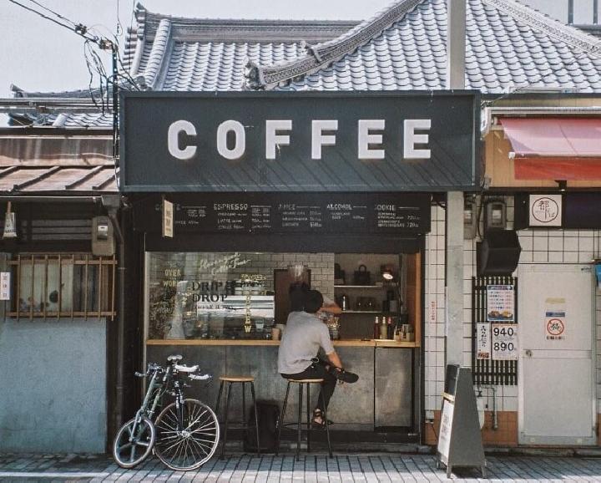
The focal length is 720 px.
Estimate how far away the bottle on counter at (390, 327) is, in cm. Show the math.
Opposite edges: (390, 316), (390, 339)
Actual span ≈ 34.3 cm
Span in the image = 339 - 316 = 23 px
Distance = focal length · actual span / span in the image = 720 · 34.3 / 23 = 1073.7 cm
